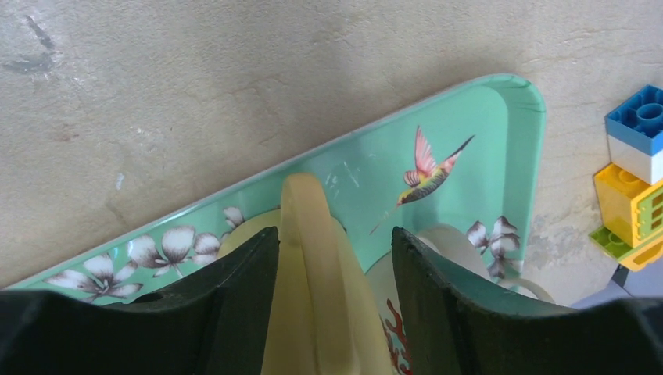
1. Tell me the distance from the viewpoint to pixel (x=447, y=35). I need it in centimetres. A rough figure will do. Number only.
15
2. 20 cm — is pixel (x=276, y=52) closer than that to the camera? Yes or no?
yes
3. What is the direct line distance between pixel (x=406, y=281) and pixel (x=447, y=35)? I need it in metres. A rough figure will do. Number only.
0.11
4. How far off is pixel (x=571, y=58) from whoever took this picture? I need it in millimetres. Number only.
185
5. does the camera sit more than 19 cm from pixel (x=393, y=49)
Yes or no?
no
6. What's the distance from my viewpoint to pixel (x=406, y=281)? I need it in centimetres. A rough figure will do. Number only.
12
